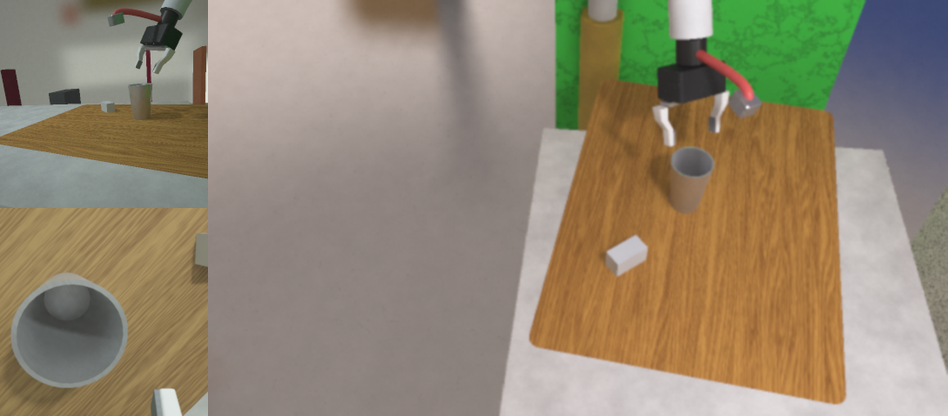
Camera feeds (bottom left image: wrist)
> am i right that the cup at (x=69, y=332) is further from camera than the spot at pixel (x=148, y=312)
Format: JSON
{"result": false}
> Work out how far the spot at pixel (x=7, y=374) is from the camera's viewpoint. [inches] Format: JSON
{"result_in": 10.3}
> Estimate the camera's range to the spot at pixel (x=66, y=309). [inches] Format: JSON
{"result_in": 9.8}
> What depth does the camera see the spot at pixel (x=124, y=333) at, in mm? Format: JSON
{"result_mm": 165}
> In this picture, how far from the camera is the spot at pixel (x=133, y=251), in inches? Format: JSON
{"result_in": 9.8}
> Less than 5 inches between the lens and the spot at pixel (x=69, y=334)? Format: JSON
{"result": false}
